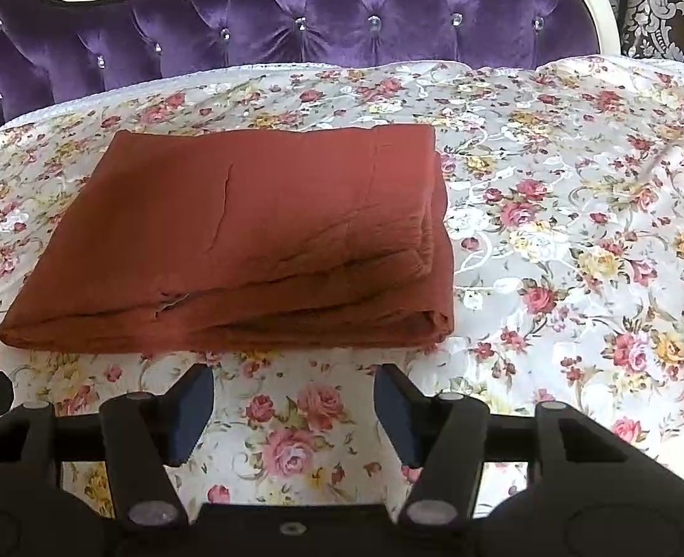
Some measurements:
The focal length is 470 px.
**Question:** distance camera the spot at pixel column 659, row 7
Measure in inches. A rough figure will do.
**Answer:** 18 inches

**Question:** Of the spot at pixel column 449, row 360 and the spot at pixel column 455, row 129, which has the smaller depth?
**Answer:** The spot at pixel column 449, row 360

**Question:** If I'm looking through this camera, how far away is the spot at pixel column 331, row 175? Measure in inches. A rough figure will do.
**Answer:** 13 inches

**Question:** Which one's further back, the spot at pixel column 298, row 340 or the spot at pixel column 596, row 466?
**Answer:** The spot at pixel column 298, row 340

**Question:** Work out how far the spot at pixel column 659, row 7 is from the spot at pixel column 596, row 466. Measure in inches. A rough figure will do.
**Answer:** 27 inches

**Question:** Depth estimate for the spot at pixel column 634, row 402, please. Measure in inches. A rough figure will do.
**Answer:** 9 inches

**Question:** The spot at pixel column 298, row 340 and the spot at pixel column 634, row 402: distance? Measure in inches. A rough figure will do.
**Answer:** 8 inches

